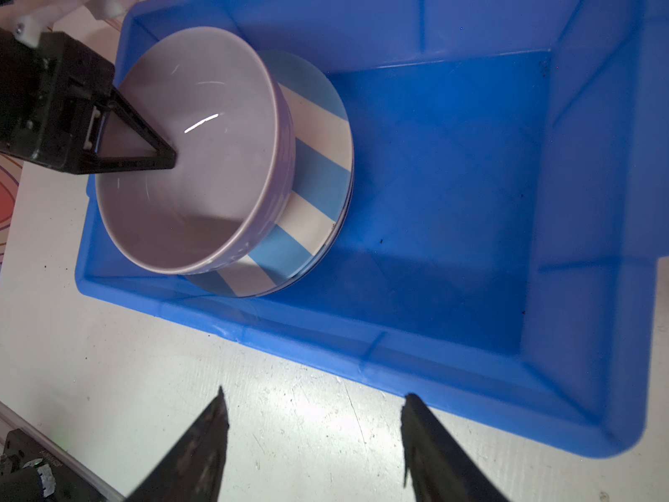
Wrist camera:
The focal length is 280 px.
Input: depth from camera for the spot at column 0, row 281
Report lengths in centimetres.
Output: approx. 43.6 centimetres
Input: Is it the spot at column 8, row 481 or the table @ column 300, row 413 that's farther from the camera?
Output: the spot at column 8, row 481
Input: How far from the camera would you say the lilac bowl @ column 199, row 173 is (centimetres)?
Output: approx. 23.8 centimetres
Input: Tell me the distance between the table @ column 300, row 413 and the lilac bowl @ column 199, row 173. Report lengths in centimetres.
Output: approx. 22.0 centimetres
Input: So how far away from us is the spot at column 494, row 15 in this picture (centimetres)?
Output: approx. 19.9 centimetres
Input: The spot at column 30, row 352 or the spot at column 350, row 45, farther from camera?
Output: the spot at column 30, row 352
